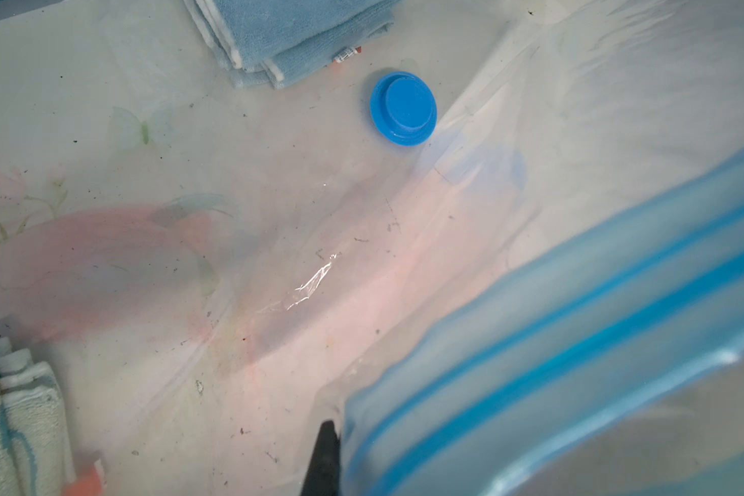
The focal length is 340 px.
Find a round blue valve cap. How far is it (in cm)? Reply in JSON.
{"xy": [402, 99], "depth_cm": 25.4}
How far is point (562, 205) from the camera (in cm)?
25.9
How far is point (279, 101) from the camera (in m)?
0.25
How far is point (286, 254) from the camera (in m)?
0.23
